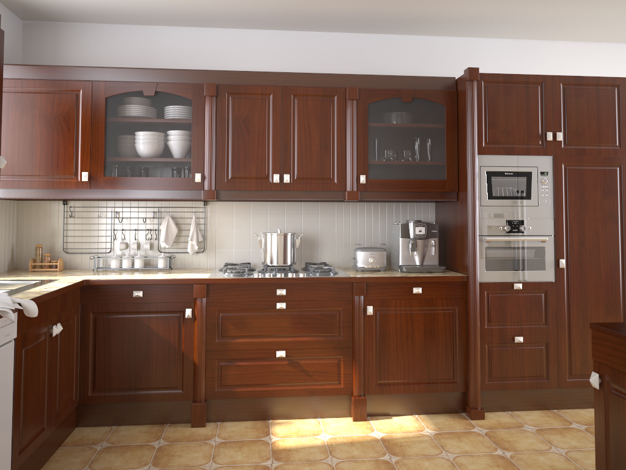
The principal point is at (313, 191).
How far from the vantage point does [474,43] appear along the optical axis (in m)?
3.89

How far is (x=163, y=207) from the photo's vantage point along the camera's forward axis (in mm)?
3575

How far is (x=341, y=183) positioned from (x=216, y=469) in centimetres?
166

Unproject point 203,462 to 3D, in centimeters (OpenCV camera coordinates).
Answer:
(-51, 127, 254)

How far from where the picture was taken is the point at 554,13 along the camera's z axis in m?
3.43

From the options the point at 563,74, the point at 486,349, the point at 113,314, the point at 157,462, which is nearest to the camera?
the point at 157,462

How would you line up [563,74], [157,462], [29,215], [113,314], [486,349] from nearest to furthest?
[157,462] → [113,314] → [486,349] → [29,215] → [563,74]

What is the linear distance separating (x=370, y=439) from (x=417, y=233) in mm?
1234

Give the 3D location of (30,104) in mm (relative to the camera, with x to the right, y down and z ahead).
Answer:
(-1624, -498, 3105)

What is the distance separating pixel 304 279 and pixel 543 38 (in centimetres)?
249

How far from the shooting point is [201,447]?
270 cm

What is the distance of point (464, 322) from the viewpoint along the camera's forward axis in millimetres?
3188

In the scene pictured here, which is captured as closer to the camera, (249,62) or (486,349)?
(486,349)

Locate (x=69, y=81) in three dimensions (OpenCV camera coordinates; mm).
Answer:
(-1409, -641, 3133)

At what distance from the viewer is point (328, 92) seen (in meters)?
3.29

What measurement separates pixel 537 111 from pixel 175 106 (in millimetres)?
2183

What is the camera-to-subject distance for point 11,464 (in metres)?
2.15

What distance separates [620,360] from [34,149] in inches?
119

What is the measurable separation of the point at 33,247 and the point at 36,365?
1.34m

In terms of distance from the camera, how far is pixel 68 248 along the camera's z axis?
3530mm

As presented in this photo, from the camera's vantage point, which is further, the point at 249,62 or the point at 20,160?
the point at 249,62

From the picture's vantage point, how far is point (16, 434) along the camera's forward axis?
218 centimetres
